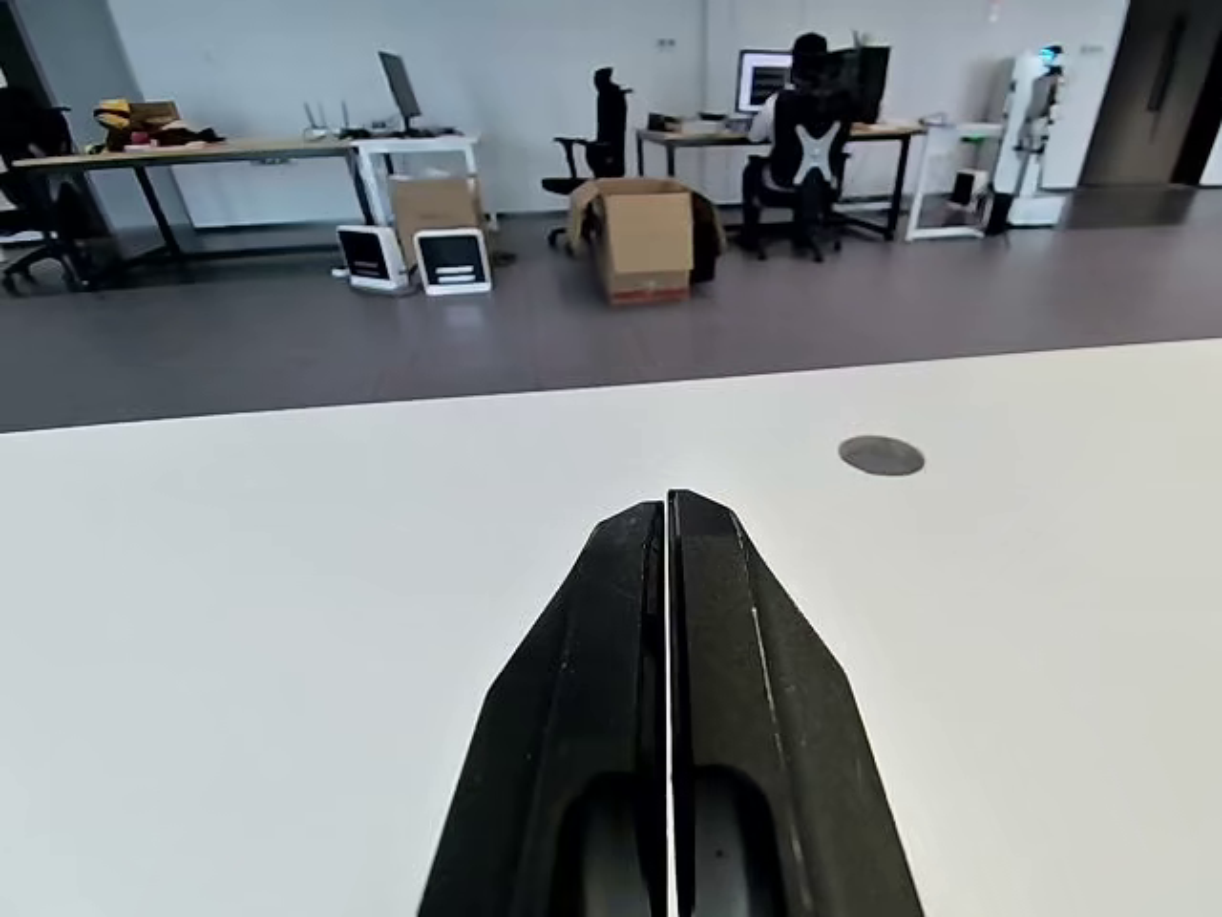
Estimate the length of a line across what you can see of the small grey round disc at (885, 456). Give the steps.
Physical size ≈ 5.5 cm
Edge pixels: (839, 456), (923, 456)
Apparent size = 923 − 839 = 84 px
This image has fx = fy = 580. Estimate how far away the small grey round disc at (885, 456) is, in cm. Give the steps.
Depth = focal length × physical size / apparent size = 580 × 5.5 / 84 = 38.0 cm
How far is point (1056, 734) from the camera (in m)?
0.221
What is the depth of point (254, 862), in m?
0.196
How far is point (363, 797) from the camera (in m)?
0.213
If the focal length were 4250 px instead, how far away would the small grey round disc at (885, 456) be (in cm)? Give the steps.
Depth = focal length × physical size / apparent size = 4250 × 5.5 / 84 = 278.3 cm
